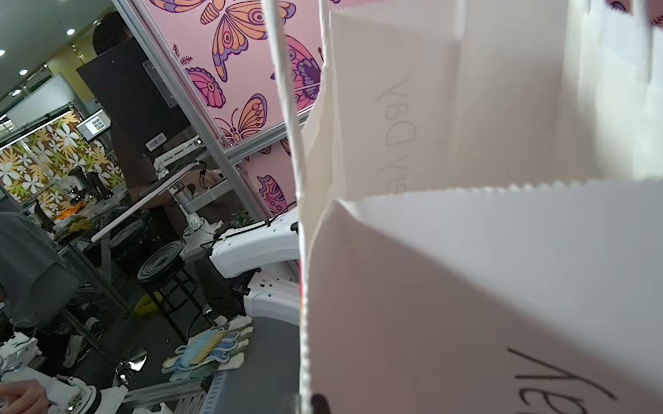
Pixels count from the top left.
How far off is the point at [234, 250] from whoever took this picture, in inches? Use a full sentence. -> From the lens, the point at [234, 250] is about 22.7 in away.
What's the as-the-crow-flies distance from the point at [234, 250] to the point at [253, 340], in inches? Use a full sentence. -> The straight-line distance between the point at [234, 250] and the point at [253, 340] is 17.5 in.
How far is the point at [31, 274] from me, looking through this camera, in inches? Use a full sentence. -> The camera is separated from the point at [31, 274] by 86.7 in.
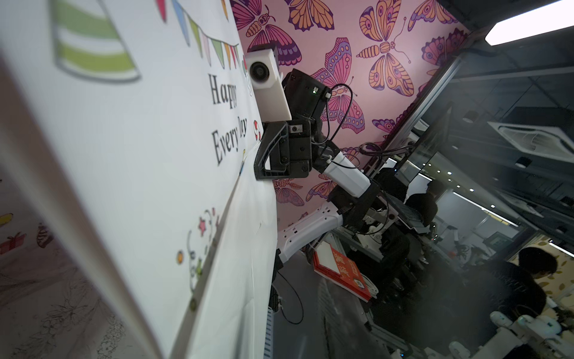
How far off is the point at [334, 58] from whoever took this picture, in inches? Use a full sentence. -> From the lens, the point at [334, 58] is about 25.3 in away.
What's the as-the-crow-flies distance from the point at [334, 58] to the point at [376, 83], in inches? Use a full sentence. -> The straight-line distance between the point at [334, 58] and the point at [376, 83] is 6.3 in.
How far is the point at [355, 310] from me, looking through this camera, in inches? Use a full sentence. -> The camera is separated from the point at [355, 310] by 28.9 in.
